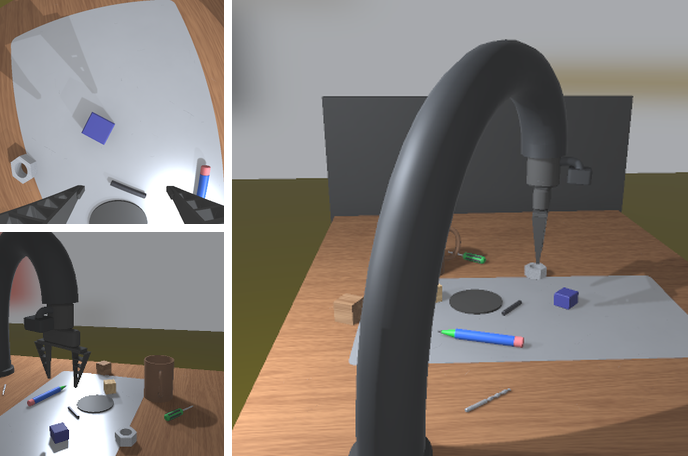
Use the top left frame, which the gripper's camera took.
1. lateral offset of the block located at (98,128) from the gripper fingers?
Left 0.035 metres.
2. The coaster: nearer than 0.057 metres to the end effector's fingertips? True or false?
False.
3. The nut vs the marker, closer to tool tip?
The marker.
